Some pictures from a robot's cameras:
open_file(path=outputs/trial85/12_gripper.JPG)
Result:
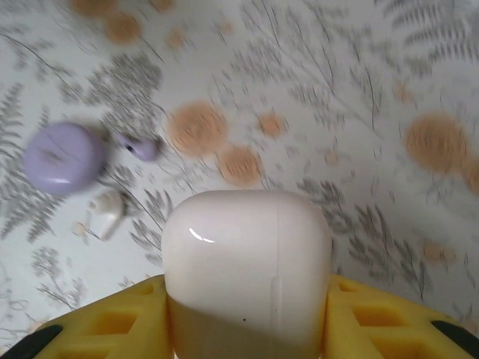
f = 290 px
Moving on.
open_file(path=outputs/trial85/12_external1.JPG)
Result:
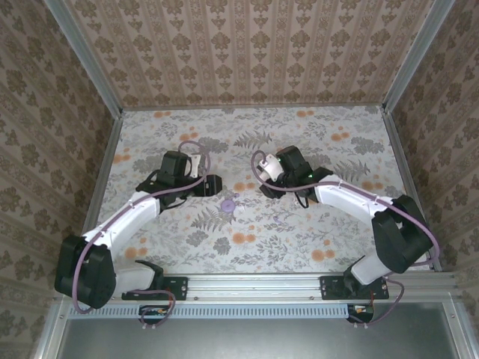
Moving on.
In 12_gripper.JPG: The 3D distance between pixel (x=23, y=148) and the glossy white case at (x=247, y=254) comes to 21.3 cm.
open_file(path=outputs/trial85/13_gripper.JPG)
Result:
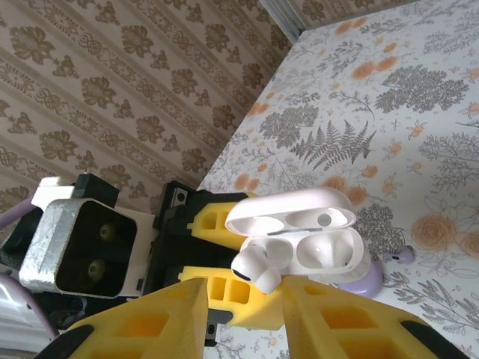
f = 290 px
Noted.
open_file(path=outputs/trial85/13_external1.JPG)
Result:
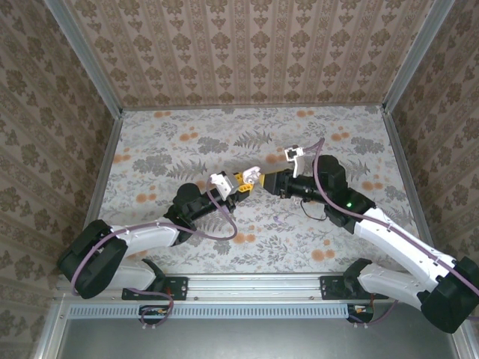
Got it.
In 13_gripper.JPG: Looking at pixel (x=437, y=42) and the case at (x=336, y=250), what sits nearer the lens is the case at (x=336, y=250).
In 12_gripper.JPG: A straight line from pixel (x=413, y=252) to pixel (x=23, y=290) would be 25.2 cm long.
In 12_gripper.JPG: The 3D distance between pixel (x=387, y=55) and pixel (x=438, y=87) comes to 4.6 cm.
